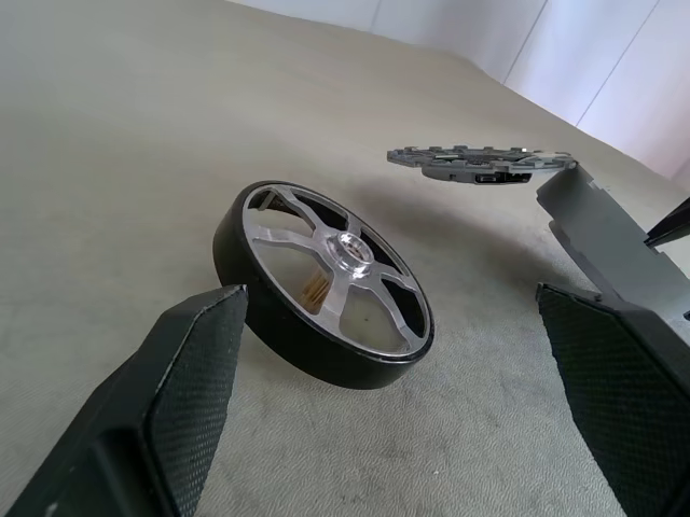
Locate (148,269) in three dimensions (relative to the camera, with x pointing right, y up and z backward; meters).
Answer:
(-0.069, -0.003, -0.146)

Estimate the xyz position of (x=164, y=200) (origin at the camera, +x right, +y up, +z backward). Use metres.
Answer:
(-0.076, 0.025, -0.177)

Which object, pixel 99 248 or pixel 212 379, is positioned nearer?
pixel 212 379

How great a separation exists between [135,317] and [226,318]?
0.055m

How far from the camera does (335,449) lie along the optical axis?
0.380ft

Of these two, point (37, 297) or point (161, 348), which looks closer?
point (161, 348)

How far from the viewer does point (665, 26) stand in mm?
884

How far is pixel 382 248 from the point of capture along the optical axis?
0.549 feet

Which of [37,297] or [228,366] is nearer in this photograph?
[228,366]

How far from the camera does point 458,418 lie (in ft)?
0.452

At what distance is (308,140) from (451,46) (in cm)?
63.1

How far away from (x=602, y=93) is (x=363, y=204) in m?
0.965

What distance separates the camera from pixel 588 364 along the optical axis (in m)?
0.081

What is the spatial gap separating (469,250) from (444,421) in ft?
0.379

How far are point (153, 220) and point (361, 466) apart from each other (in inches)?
4.71

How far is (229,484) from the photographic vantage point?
10.0 cm

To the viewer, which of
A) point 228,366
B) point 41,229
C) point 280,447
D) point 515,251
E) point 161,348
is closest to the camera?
point 161,348

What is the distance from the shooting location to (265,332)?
112 millimetres

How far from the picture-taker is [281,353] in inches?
4.47

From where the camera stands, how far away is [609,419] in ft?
0.241

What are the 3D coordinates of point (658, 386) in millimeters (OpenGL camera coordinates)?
(46, -19, -62)

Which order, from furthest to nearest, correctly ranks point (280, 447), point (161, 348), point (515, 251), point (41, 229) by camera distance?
1. point (515, 251)
2. point (41, 229)
3. point (280, 447)
4. point (161, 348)

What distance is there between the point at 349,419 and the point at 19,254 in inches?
4.56
